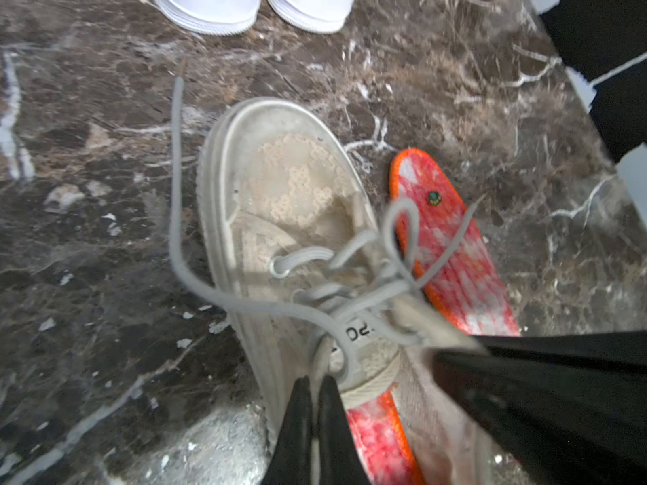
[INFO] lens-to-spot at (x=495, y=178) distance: 0.289 meters
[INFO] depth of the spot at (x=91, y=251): 0.133 meters
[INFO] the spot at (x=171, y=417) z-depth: 0.133 meters
